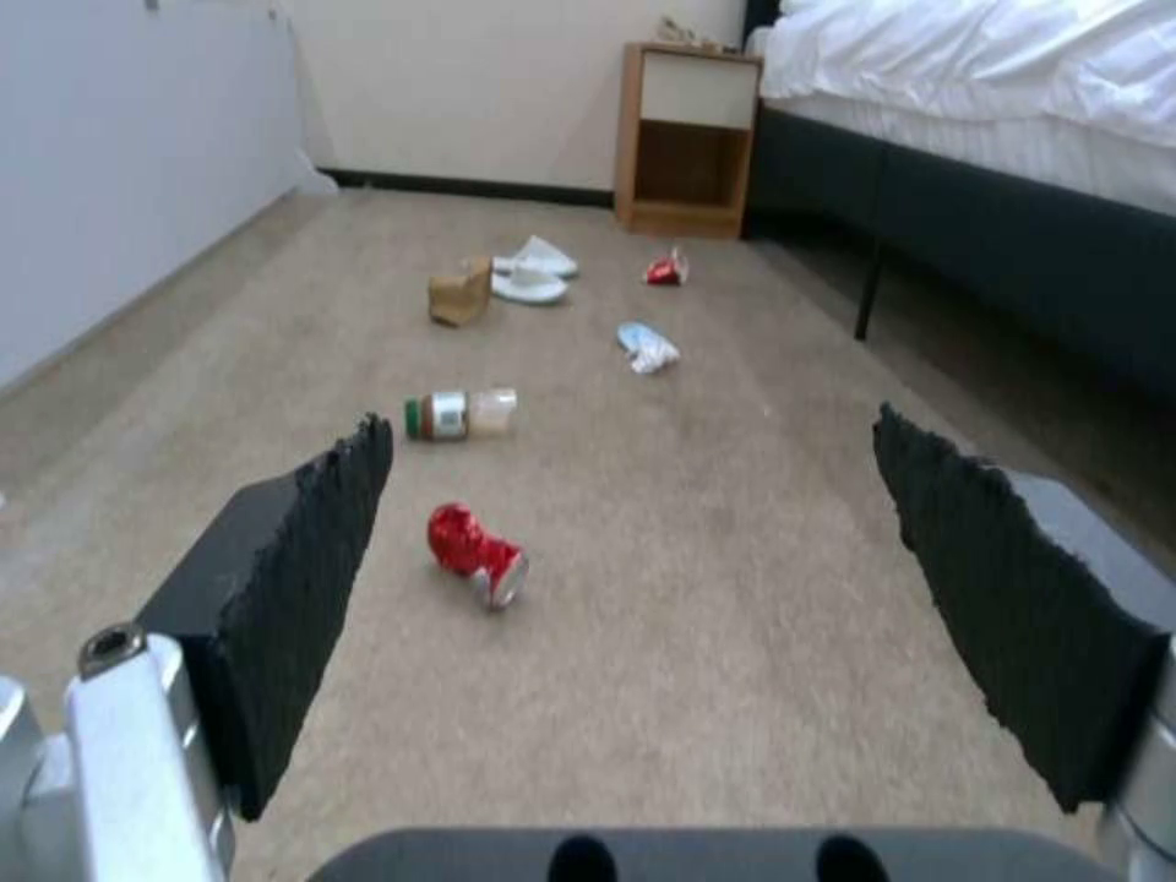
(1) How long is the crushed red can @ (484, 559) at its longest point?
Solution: 0.12 meters
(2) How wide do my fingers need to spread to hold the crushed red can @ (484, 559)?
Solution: 0.06 meters
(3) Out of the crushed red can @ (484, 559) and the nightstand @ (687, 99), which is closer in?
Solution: The crushed red can
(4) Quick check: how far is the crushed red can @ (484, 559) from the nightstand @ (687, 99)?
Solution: 1.58 meters
